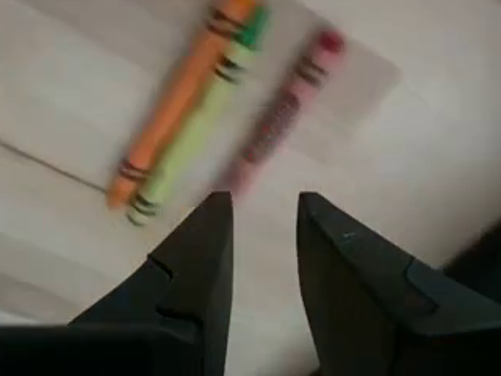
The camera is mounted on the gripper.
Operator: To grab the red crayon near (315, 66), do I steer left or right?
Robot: right
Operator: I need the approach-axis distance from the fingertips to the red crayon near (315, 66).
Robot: It's 2.6in.
